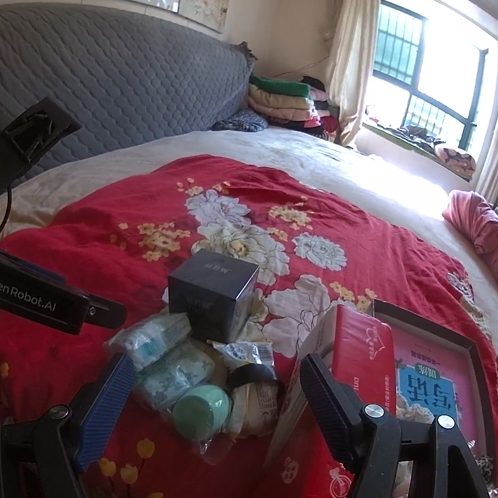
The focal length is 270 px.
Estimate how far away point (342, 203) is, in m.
0.61
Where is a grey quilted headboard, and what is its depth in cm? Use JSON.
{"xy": [94, 83], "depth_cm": 57.9}
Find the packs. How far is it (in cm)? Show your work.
Position in the image: (155, 340)
Opposite edges: (139, 321), (162, 356)
Size in pixels = √((162 − 139)² + (356 − 321)²) = 42 px
Real size ≈ 3.8 cm
Distance = focal length × real size / size in pixels = 270 × 3.8 / 42 = 24.4 cm
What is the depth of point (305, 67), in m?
1.90
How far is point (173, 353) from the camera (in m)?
0.24
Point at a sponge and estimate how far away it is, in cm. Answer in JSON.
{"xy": [203, 412], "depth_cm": 18.8}
